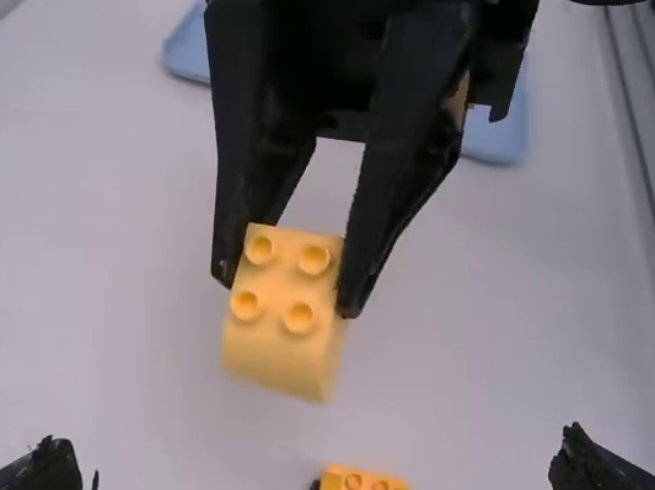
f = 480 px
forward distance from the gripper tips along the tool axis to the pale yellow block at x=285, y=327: 4 cm
